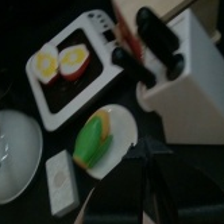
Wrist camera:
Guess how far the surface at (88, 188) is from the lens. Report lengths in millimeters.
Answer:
340 millimeters
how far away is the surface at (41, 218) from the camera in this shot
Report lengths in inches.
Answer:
13.9 inches
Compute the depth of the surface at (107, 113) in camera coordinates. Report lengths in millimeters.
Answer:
342 millimeters
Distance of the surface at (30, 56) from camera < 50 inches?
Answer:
yes
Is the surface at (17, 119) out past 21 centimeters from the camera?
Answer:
yes
